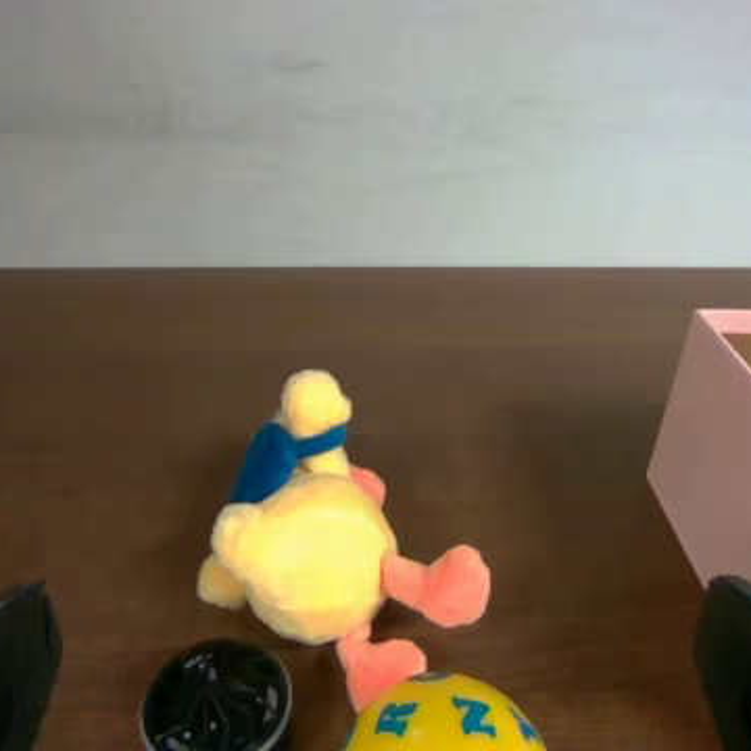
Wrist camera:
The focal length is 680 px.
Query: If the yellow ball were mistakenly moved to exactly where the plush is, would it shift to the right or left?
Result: Left
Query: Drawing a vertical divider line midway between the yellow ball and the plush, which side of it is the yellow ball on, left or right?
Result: Right
